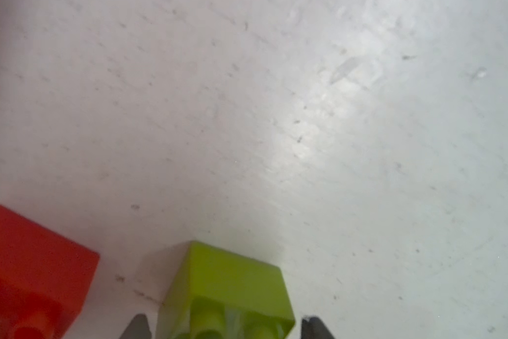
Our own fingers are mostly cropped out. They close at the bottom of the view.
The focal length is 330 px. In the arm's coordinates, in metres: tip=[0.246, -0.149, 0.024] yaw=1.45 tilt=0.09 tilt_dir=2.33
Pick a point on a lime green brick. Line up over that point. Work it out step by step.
Lime green brick: at (226, 324)
Where the gripper would land: (222, 335)
Error right in the image ≈ 0.001 m
Error up in the image ≈ 0.011 m
Image right, in the arm's axes = (cos(yaw), sin(yaw)) = (cos(1.45), sin(1.45)) = (0.121, 0.993)
Image up, in the arm's axes = (-sin(yaw), cos(yaw)) = (-0.993, 0.121)
Move = error right × image right + error up × image up = 0.001 × (0.121, 0.993) + 0.011 × (-0.993, 0.121) = (-0.011, 0.002) m
New position = tip + move = (0.246, -0.149) + (-0.011, 0.002) = (0.235, -0.147) m
Length of the move = √((-0.011)² + 0.002²) = 0.011 m
Lined up already (within 0.02 m)? 0.011 < 0.02, so yes
